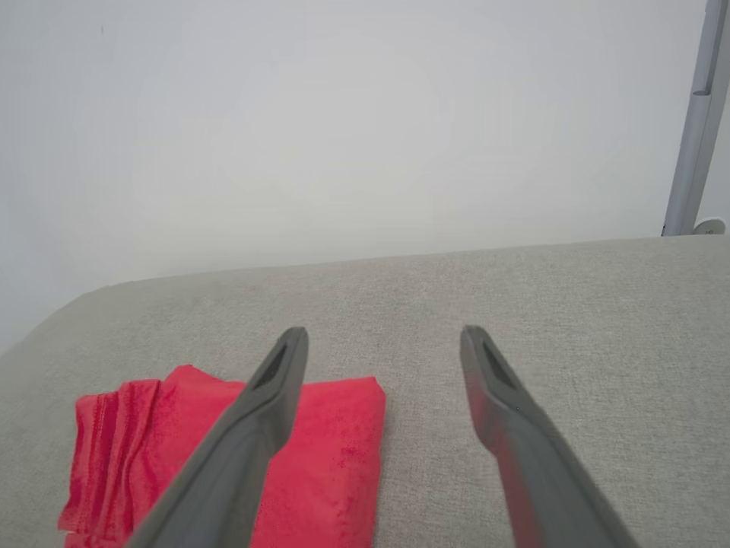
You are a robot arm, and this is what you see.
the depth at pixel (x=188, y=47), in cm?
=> The camera is 53.6 cm from pixel (x=188, y=47).
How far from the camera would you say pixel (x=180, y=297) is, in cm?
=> 53.8 cm, roughly.
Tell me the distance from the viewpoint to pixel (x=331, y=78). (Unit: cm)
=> Estimated at 52.2 cm.
